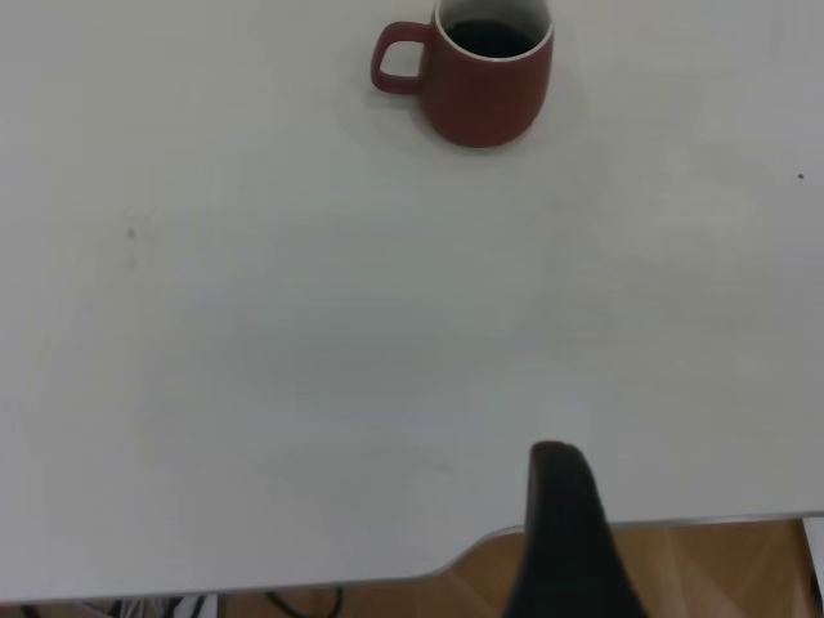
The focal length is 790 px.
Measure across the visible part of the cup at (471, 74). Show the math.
Real span: about 13.2 cm
Opposite edges: (371, 74), (549, 74)
Span in the image = 549 - 371 = 178 px
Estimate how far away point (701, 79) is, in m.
0.619
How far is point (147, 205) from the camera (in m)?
0.544
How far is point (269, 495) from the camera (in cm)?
46.0
